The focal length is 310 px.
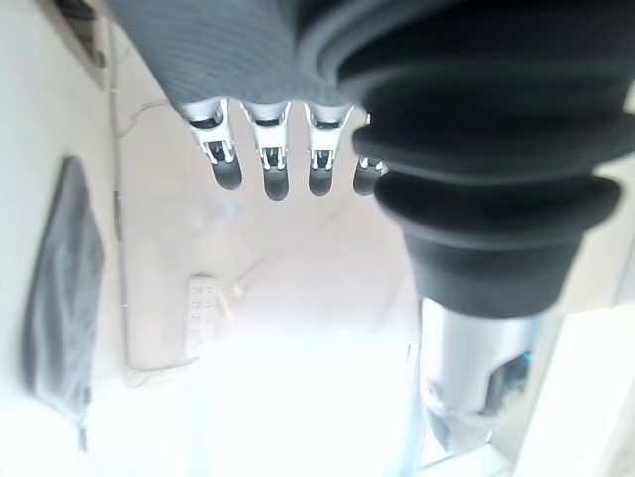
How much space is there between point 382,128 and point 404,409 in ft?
4.639

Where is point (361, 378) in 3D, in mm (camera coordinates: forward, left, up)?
(1113, -145, -446)

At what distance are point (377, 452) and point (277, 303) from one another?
843mm

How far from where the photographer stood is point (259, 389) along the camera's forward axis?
3.093 feet

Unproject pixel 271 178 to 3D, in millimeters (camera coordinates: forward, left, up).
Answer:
(164, 27, 41)

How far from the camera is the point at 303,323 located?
0.949 metres

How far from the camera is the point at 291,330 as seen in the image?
36.92 inches

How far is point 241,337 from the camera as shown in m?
0.875

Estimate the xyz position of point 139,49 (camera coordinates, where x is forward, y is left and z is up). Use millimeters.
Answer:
(73, 43, 49)

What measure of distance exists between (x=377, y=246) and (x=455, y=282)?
37.09 inches

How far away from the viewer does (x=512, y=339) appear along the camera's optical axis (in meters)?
0.062

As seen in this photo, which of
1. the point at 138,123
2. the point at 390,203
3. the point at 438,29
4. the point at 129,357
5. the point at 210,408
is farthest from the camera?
the point at 210,408

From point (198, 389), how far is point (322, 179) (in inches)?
34.34

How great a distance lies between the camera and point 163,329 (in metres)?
0.777

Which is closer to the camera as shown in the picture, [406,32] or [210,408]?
[406,32]

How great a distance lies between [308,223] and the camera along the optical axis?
34.37 inches

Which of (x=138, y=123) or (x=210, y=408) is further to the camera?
(x=210, y=408)

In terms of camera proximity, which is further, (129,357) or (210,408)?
(210,408)

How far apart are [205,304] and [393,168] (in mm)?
797

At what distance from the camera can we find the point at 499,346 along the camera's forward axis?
6.3cm

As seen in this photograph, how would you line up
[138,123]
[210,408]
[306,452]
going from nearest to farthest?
1. [138,123]
2. [210,408]
3. [306,452]

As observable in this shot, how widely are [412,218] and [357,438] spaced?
1.342 meters

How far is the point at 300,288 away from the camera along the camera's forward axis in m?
0.914
